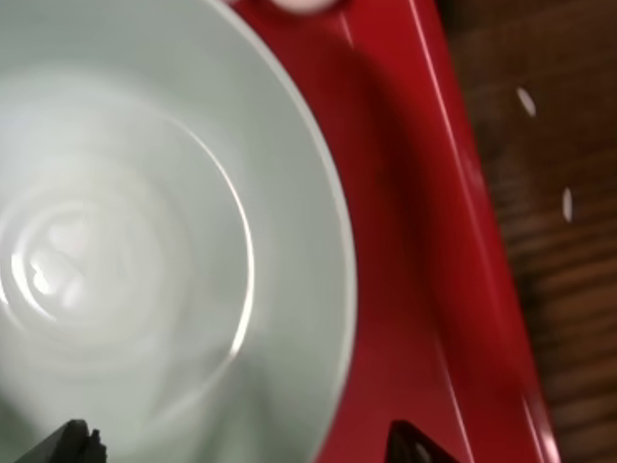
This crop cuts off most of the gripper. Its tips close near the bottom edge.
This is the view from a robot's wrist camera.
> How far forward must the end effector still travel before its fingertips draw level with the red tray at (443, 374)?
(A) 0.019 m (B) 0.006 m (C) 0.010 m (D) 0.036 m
D
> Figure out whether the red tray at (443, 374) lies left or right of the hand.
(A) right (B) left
A
